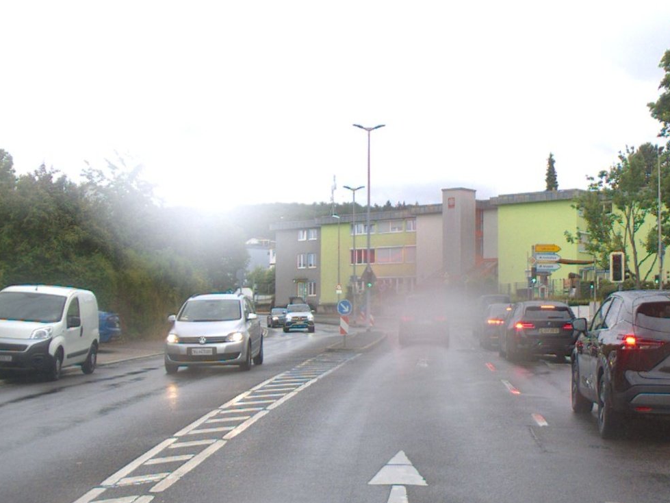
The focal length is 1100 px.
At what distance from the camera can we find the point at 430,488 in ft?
27.5

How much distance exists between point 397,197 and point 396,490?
24.3 m

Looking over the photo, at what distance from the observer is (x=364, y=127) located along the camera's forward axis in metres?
57.7

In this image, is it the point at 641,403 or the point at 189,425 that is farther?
the point at 189,425

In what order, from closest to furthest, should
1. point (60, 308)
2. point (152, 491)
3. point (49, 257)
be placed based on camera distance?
point (152, 491) < point (60, 308) < point (49, 257)

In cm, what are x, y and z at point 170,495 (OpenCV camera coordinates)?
(-120, 169, 808)

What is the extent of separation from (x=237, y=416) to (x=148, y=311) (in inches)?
1154

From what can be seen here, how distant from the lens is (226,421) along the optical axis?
12854 mm

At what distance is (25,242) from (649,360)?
86.8ft

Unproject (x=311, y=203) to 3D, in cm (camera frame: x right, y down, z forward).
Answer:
(-66, -133, 3238)

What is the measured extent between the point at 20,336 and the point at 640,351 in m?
13.2

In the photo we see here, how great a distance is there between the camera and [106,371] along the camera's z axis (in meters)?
24.8

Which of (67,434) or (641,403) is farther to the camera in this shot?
(67,434)

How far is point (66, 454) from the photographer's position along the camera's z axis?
10.6 metres

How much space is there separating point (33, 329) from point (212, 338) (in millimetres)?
3714

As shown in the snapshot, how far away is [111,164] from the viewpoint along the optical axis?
246 ft

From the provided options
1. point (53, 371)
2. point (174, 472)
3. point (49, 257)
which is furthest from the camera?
point (49, 257)

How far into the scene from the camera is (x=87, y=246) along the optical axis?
36.7 meters

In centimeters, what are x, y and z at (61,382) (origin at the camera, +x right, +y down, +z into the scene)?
(-504, 231, 2064)

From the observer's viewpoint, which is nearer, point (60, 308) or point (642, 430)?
point (642, 430)

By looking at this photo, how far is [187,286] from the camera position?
49.6m

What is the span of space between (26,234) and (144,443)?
25.7 meters

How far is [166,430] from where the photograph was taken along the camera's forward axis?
11959mm
